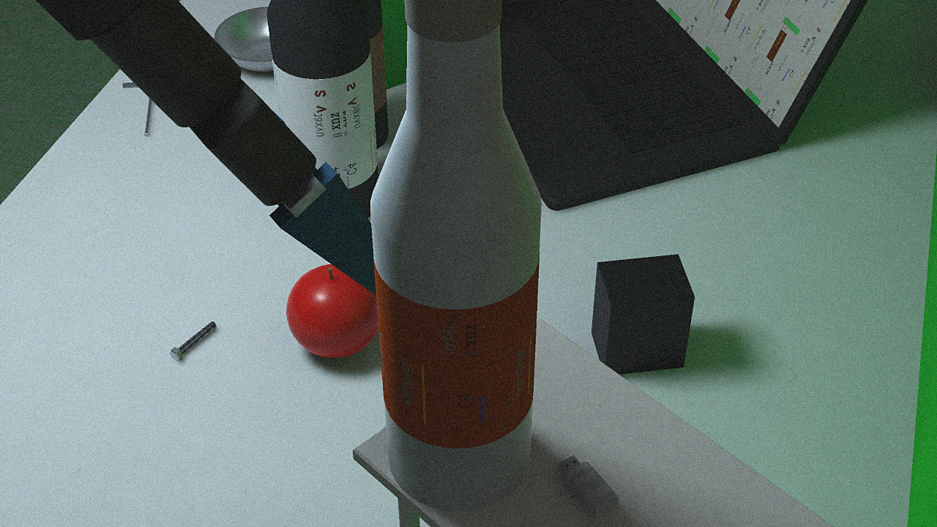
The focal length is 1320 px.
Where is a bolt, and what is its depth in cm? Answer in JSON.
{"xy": [192, 342], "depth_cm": 99.0}
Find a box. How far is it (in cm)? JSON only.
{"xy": [642, 313], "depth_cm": 93.1}
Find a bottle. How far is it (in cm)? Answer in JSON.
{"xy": [456, 268], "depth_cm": 44.2}
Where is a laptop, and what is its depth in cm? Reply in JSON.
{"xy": [658, 86], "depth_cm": 122.0}
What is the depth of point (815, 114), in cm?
120.8
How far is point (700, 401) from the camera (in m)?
0.953
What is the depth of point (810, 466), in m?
0.909
